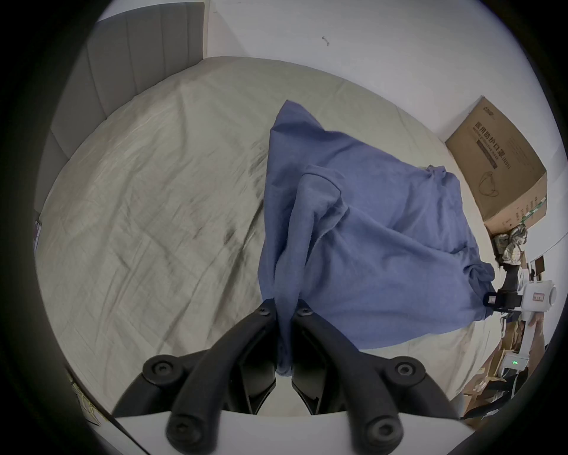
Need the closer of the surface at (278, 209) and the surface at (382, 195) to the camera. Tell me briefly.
I'd say the surface at (278, 209).
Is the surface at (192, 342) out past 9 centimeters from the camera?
yes
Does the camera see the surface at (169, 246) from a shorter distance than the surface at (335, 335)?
no
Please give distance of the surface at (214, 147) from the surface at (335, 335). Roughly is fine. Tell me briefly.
Close to 25 centimeters.
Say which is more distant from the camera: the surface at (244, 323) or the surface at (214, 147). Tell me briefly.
The surface at (214, 147) is further away.
